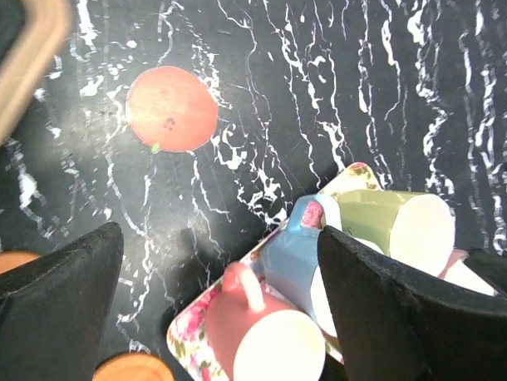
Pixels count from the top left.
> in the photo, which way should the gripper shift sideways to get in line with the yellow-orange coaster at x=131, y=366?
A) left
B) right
A
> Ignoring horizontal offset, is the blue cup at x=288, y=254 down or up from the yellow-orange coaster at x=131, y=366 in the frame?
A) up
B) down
A
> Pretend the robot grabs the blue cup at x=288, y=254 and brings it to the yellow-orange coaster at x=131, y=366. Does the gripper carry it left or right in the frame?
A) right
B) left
B
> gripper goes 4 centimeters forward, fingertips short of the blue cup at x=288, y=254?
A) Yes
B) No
A
